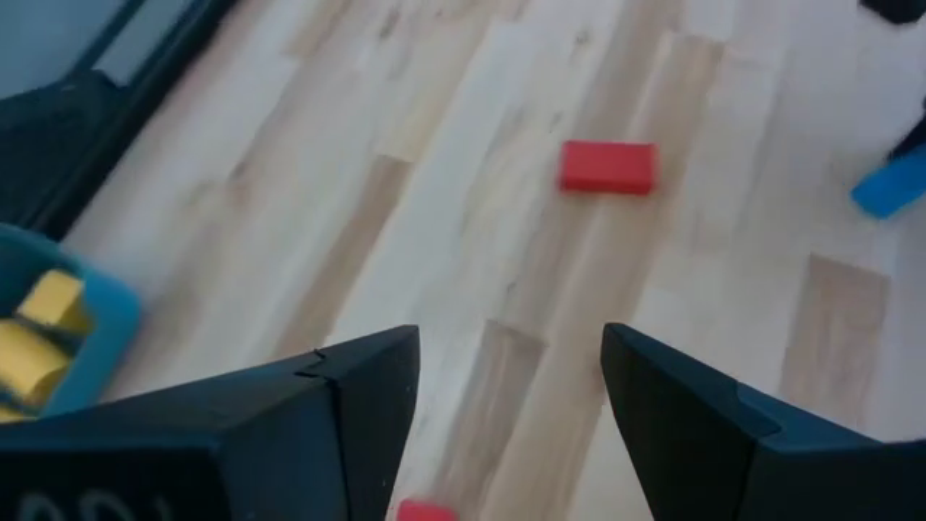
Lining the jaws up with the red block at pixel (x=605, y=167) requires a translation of 8.1 centimetres to the right and 1.0 centimetres up.
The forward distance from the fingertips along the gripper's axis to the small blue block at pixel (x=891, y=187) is 18.6 centimetres.
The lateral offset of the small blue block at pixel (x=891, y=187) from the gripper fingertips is 24.7 centimetres to the right.
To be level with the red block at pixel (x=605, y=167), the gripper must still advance 21.9 centimetres.
